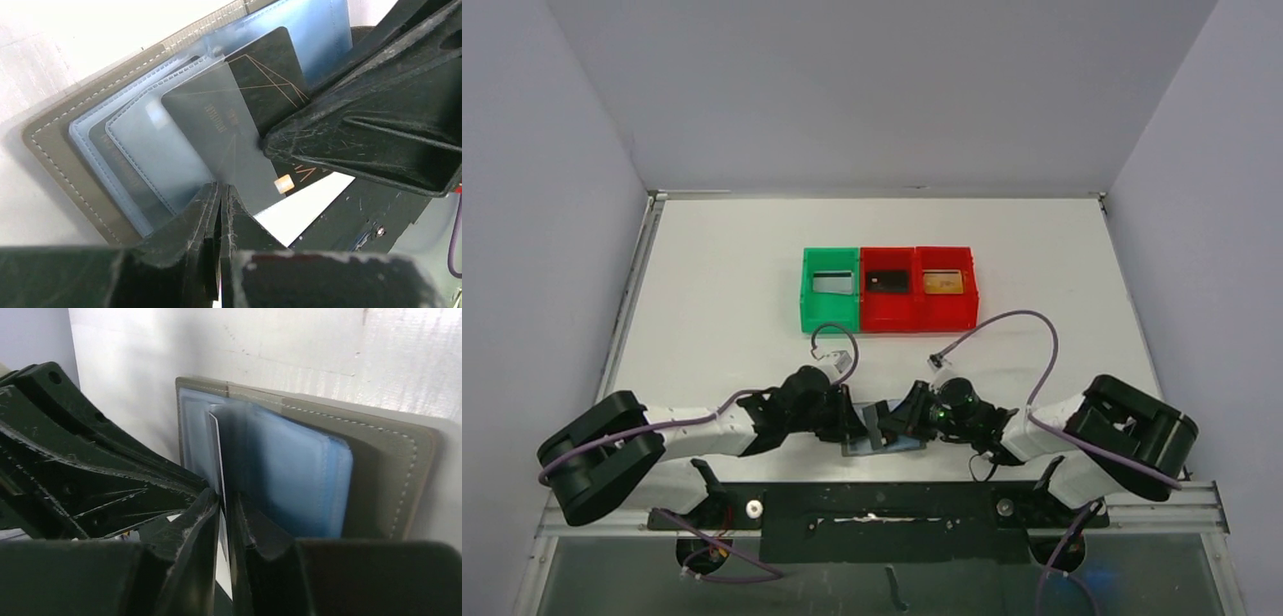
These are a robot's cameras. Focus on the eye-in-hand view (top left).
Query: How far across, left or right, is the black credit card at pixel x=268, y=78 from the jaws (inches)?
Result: For the black credit card at pixel x=268, y=78: 0.8 in right.
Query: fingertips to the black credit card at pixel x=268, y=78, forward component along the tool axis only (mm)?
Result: Something like 27 mm.
